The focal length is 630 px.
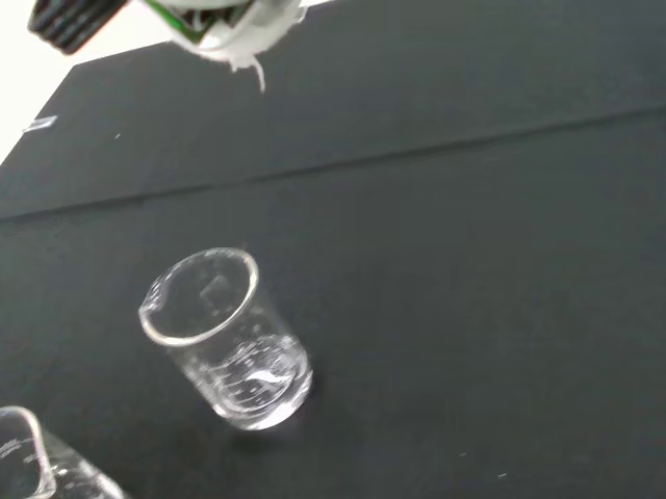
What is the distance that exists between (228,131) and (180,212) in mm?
117

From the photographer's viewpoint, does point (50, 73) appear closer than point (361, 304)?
No

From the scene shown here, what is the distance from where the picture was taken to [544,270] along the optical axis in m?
0.404

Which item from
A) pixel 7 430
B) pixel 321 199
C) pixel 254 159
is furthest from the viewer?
pixel 254 159

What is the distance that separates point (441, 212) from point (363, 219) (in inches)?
2.38

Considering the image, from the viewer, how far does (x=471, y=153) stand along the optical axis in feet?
1.661

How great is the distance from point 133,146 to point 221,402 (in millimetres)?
400

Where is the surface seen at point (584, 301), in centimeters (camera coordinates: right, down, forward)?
(14.7, 3.1, 38.0)

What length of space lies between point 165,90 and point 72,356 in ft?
1.242

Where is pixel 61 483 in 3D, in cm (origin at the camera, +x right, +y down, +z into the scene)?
(-13.4, 11.5, 31.4)

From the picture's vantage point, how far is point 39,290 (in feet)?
1.820

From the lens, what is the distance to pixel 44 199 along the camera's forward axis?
2.170 ft

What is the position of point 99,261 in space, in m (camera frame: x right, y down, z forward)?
(-0.206, 0.009, 0.557)

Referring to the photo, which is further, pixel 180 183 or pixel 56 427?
pixel 180 183

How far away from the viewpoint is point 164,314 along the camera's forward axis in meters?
0.361

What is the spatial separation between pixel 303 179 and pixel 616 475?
1.109 feet

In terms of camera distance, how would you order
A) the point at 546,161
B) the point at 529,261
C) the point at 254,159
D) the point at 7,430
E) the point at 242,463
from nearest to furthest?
the point at 7,430 < the point at 242,463 < the point at 529,261 < the point at 546,161 < the point at 254,159

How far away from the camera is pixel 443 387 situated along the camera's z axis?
14.52 inches

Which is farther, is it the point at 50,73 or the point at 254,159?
the point at 50,73

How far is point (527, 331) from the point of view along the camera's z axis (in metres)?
0.378

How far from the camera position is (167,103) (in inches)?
28.63

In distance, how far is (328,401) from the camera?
0.385 meters

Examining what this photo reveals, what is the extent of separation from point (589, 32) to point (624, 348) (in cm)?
33.8
